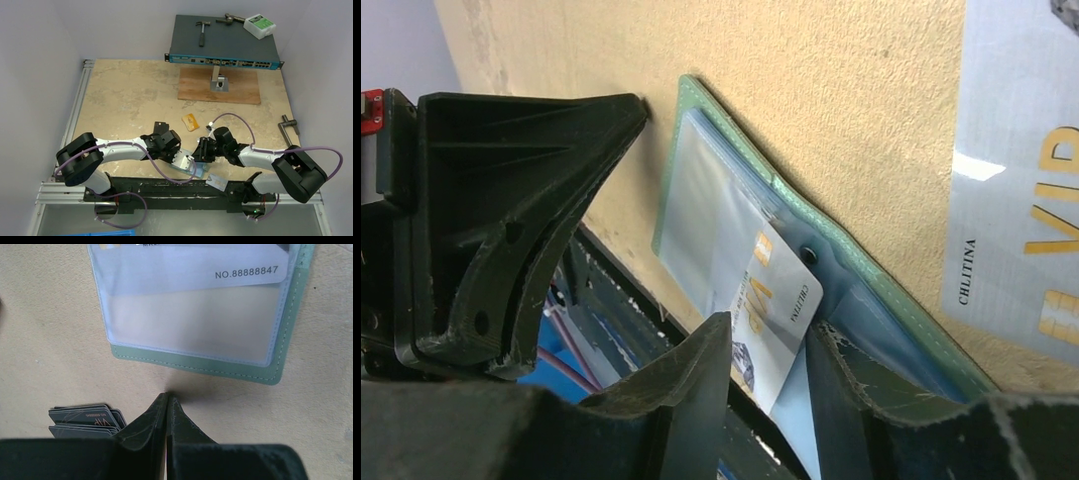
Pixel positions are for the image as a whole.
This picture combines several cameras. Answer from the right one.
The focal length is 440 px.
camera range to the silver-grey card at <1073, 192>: 8.2 centimetres
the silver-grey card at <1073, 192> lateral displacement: right 5.9 centimetres
